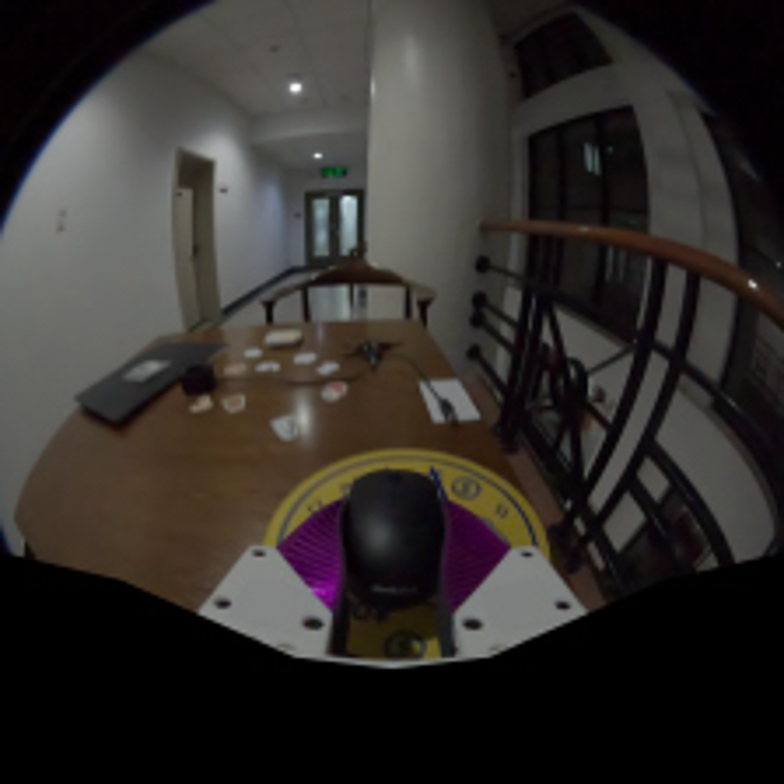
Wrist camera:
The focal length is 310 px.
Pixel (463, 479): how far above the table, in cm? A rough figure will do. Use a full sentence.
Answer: Measured up from the table, pixel (463, 479) is at 0 cm.
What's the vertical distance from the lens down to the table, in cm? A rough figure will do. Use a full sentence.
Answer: The camera is 21 cm above the table.
